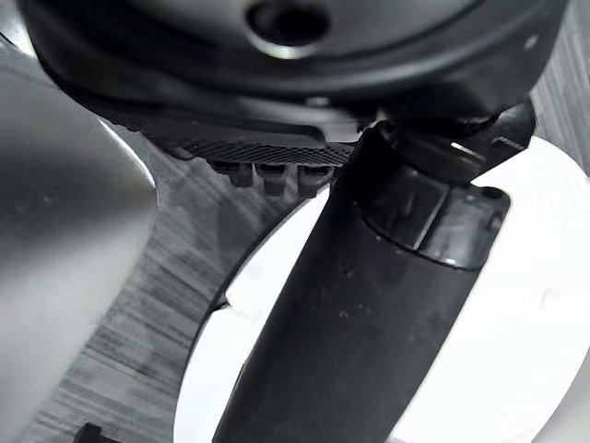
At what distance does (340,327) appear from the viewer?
0.063 m

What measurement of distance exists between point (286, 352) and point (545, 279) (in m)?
0.564

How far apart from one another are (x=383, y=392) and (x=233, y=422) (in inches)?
1.58

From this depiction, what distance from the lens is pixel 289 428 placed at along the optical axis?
0.067 metres

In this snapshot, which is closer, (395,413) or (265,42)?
(265,42)

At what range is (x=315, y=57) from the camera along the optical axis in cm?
4.3

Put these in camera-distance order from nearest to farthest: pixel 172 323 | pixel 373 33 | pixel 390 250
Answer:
pixel 373 33, pixel 390 250, pixel 172 323

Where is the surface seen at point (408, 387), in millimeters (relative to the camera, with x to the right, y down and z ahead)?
(24, 35, 65)

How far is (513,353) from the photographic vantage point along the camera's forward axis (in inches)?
20.20

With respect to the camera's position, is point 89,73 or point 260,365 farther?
point 260,365

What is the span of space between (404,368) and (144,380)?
32.57 inches

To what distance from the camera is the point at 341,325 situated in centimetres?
6.3

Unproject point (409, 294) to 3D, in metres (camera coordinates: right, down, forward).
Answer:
(0.023, 0.013, 0.062)

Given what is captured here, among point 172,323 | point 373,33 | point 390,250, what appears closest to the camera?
point 373,33

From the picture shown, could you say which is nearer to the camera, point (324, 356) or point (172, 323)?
point (324, 356)

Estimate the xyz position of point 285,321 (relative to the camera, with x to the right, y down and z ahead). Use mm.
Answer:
(-5, 21, 68)

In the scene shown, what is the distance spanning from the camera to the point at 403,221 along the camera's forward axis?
61mm

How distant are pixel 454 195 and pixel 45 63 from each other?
83 mm

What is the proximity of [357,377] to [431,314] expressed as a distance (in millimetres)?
22

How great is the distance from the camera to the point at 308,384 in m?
0.065

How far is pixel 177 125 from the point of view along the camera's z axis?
5.7 centimetres

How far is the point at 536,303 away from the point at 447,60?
594 millimetres

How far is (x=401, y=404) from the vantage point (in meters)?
0.065
